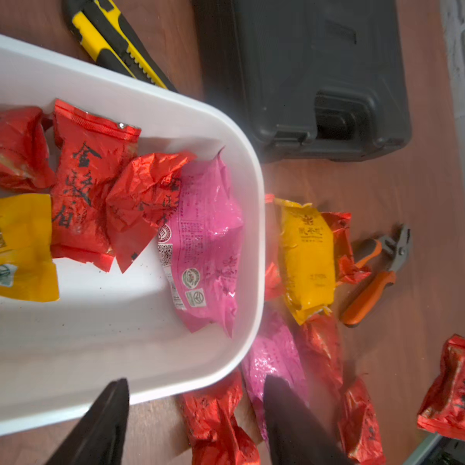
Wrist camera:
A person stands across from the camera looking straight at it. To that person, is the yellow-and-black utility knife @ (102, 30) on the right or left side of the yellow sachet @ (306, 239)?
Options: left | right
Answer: right
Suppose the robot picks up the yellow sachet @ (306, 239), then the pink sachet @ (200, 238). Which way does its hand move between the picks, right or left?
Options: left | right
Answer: left
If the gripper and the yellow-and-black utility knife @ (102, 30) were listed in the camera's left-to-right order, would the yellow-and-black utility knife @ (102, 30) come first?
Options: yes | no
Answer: yes
